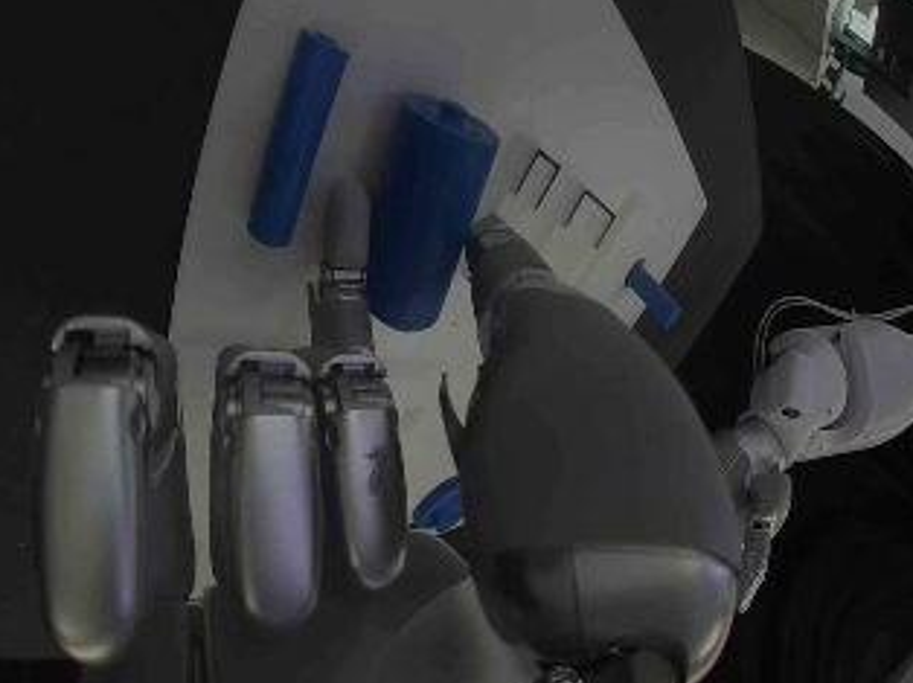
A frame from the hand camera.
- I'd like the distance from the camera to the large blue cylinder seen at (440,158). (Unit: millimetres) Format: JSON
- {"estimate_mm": 109}
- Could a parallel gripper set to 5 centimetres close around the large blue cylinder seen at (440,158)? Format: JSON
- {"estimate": true}
